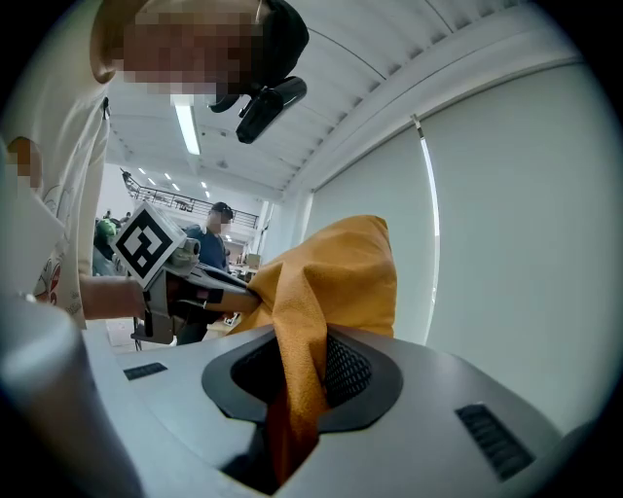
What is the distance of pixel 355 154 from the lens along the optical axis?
142.0 centimetres

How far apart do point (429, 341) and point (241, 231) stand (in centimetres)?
481.0

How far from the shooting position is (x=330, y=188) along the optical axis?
1893 millimetres

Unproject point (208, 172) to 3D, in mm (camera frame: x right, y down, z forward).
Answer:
(-1984, -1522, 2349)

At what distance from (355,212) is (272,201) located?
225.7cm

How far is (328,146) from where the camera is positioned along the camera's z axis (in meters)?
1.569

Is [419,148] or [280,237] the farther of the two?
[280,237]

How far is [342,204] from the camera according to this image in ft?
5.187

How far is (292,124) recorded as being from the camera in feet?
4.823

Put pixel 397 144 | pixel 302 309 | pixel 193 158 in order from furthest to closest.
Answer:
pixel 193 158
pixel 397 144
pixel 302 309

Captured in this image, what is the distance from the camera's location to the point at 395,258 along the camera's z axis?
3.011 ft

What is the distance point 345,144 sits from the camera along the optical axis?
142.3 centimetres

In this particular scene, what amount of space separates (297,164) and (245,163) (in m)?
0.930

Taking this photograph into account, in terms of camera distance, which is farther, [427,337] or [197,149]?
[197,149]

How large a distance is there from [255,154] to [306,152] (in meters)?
0.815

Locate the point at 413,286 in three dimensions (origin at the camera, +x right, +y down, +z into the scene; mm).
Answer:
(620, 218, 771)

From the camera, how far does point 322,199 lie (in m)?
2.000

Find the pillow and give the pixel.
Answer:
(331, 272)
